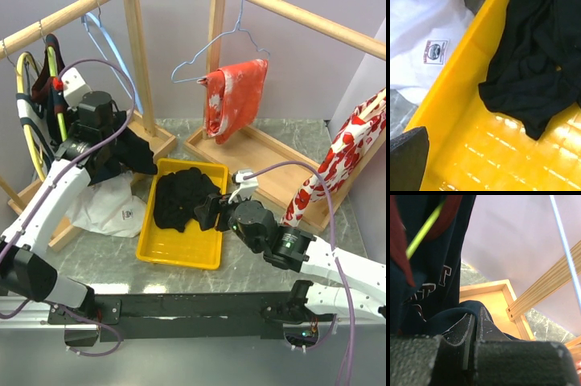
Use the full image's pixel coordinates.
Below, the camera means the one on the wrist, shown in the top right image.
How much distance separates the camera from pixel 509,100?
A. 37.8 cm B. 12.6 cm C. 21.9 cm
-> A.
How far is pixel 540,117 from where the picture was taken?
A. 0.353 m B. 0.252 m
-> A.
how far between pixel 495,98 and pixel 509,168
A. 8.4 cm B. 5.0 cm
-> A.
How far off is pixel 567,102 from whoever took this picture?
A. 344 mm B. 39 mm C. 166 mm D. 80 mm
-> A.
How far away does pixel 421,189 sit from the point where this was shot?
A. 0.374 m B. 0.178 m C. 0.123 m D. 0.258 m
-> A.
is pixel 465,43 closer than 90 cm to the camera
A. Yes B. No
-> A.
